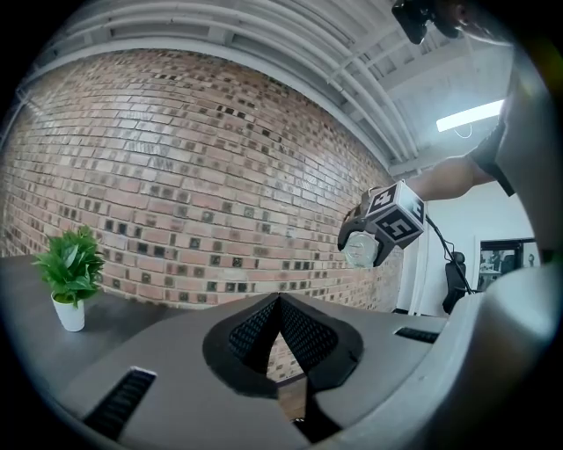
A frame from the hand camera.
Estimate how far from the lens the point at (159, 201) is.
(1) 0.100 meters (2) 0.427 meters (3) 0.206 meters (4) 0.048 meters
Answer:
2
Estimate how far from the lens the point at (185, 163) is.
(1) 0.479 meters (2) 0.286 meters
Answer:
1
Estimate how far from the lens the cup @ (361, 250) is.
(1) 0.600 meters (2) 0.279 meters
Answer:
2
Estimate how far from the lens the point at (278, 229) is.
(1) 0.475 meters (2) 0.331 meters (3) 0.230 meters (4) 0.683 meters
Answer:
4
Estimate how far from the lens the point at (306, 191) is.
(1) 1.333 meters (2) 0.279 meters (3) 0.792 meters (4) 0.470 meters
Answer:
3
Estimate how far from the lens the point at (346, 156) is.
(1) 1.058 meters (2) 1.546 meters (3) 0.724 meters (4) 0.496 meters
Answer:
1
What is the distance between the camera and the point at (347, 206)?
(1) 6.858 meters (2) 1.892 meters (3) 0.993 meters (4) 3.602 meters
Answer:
3
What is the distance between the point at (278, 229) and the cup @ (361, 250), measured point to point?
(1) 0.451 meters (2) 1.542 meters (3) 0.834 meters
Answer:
1
